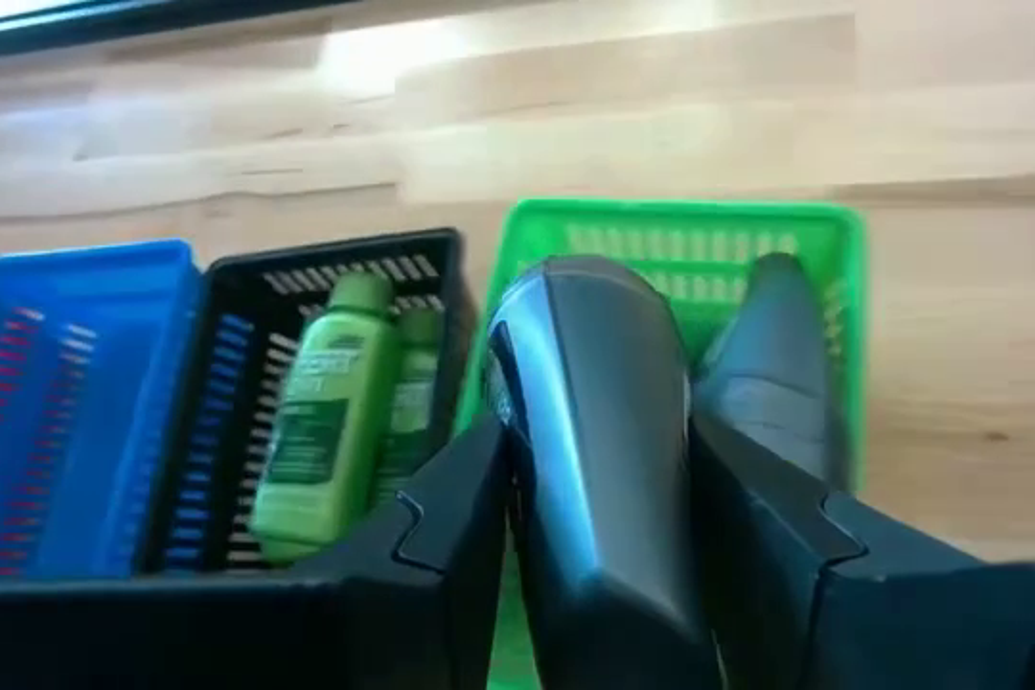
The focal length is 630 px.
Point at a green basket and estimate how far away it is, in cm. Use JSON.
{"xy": [690, 242], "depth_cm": 20.8}
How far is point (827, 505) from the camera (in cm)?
7.1
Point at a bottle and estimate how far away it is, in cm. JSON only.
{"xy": [332, 413], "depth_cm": 20.9}
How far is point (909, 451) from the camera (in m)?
0.21
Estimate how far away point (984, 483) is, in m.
0.20
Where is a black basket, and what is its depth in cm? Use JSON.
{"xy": [269, 288], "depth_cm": 25.3}
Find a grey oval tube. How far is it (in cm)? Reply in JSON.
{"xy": [589, 382], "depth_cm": 8.4}
